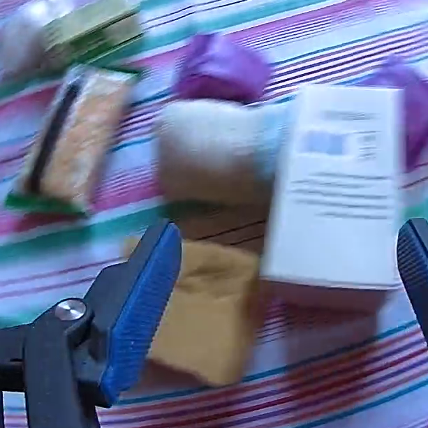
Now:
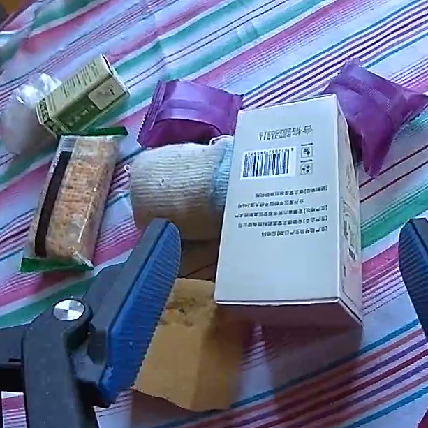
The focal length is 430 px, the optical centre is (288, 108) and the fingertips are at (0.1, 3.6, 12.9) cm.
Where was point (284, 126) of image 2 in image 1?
[346, 109]
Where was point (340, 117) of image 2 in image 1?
[400, 112]
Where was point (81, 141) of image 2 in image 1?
[93, 75]
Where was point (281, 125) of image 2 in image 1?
[343, 107]
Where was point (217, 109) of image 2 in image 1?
[255, 74]
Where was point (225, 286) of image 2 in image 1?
[274, 262]
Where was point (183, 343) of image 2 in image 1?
[212, 313]
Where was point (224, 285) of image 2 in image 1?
[273, 261]
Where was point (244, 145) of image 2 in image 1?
[302, 120]
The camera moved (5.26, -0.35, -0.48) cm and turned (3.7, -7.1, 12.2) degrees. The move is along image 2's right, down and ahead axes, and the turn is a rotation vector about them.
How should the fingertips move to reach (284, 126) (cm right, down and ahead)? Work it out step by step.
Match in image 1: (346, 109)
Lens distortion: small
Without the rotation = (346, 109) rotated by (-3.7, 7.1, -12.2) degrees = (403, 119)
Parallax in x = 403 - 284 = 119 px
Pixels from centre = 403 - 288 = 115 px
Depth = (focal length * move right - pixels from centre * move ahead) / parallax = (430 * 5.26 - 115 * (-0.48)) / 119 = (2261.8 - (-55.2)) / 119 = 2317 / 119 = 19.5 cm
Right of the camera = (x - centre x) * depth / focal length = (284 - 288) * 19.5 / 430 = -0.2 cm
Down from the camera = (y - centre y) * depth / focal length = (126 - 108) * 19.5 / 430 = 0.8 cm
From the fingertips = (right, down, depth) - fingertips = (-0.2, 0.8, 19.5) - (0.1, 3.6, 12.9) = (-0.3, -2.8, 6.6) cm
Is that point where the fingertips would close? no
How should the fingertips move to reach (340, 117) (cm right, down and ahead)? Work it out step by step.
Match in image 1: (400, 112)
Lens distortion: small
Without the rotation = (400, 112) rotated by (-3.7, 7.1, -12.2) degrees = (460, 110)
Parallax in x = 460 - 340 = 120 px
Pixels from centre = 460 - 288 = 172 px
Depth = (focal length * move right - pixels from centre * move ahead) / parallax = (430 * 5.26 - 172 * (-0.48)) / 120 = (2261.8 - (-82.56)) / 120 = 2344.36 / 120 = 19.5 cm
Right of the camera = (x - centre x) * depth / focal length = (340 - 288) * 19.5 / 430 = 2.4 cm
Down from the camera = (y - centre y) * depth / focal length = (117 - 108) * 19.5 / 430 = 0.4 cm
From the fingertips = (right, down, depth) - fingertips = (2.4, 0.4, 19.5) - (0.1, 3.6, 12.9) = (2.3, -3.2, 6.6) cm
Is that point where the fingertips would close? no
